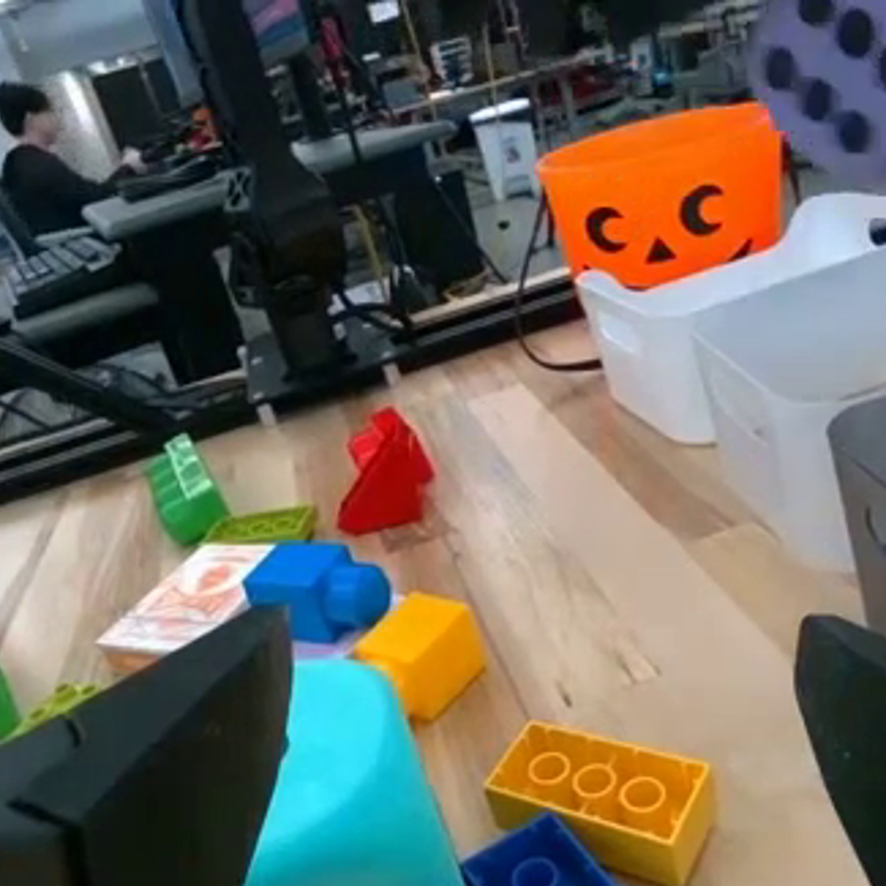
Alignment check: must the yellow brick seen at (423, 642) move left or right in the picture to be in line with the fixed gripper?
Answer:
right
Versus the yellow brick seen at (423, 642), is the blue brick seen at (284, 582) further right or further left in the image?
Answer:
left
